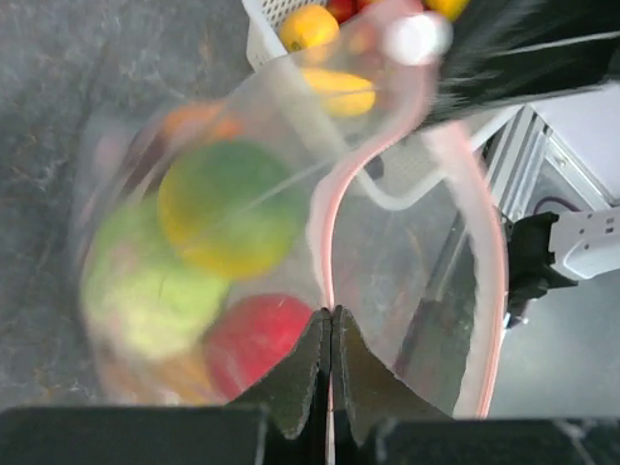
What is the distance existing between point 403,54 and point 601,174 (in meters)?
0.815

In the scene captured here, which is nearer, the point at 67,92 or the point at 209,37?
the point at 67,92

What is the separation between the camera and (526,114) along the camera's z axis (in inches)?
30.58

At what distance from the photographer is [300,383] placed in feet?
0.293

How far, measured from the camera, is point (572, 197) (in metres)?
0.794

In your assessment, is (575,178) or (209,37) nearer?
(209,37)

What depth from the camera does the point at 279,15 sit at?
21.37 inches

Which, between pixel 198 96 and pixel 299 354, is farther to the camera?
pixel 198 96

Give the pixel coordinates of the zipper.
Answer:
(327,218)

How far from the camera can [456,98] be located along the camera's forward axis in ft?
0.580

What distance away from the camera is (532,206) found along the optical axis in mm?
740

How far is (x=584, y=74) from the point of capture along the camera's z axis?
18.0 centimetres

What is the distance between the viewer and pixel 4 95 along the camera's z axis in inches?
17.16

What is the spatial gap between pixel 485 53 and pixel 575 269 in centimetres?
41.8

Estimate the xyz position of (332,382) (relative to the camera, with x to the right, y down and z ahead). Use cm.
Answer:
(0.4, 3.0, 9.7)

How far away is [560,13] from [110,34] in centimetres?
44.2

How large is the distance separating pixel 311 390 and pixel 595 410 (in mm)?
819

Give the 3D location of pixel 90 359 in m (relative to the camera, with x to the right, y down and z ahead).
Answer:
(-0.187, 0.109, 0.425)
